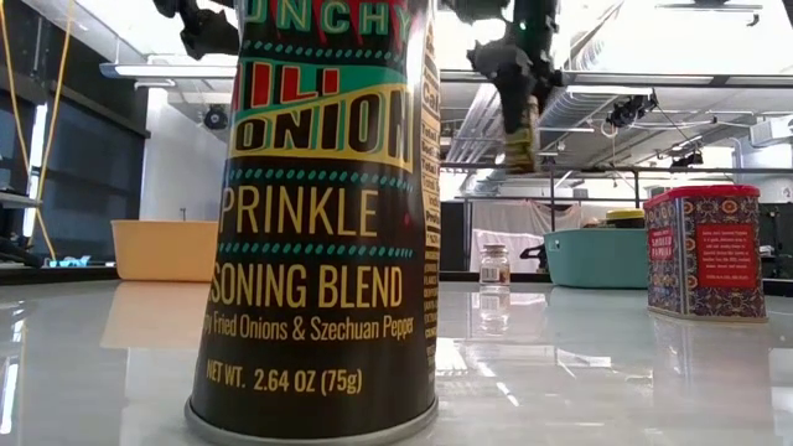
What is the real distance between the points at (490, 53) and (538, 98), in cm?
12.6
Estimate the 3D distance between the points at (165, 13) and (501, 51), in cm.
37.0
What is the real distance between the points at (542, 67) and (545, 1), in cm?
8.0
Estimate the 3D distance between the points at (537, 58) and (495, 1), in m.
0.098
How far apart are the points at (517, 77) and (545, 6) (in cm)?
10.0
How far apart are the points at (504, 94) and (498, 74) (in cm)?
2.9
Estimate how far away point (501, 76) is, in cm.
51.6
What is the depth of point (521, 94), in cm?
51.8
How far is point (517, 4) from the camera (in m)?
0.522
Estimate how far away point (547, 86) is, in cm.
57.5
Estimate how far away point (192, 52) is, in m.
0.476
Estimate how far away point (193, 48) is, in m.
0.470
